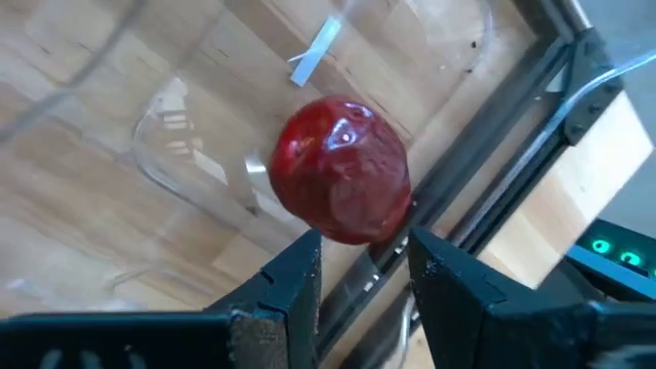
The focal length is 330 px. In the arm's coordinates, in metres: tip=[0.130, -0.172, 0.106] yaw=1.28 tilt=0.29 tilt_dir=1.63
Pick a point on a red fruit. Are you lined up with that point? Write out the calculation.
Red fruit: pixel (338, 168)
Going straight down, the gripper lands at: (326, 196)
Gap right in the picture ≈ 0.006 m
Gap up in the picture ≈ 0.013 m
Picture right, in the arm's axes = (cos(yaw), sin(yaw)) = (cos(1.28), sin(1.28)) = (0.287, 0.958)
Picture up, in the arm's axes = (-sin(yaw), cos(yaw)) = (-0.958, 0.287)
Move = gap right × picture right + gap up × picture up = 0.006 × (0.287, 0.958) + 0.013 × (-0.958, 0.287) = (-0.011, 0.009) m
Target = tip + move = (0.130, -0.172) + (-0.011, 0.009) = (0.119, -0.163) m
Length of the move = √((-0.011)² + 0.009²) = 0.014 m
Lined up (within 0.02 m)? 0.014 < 0.02, so yes
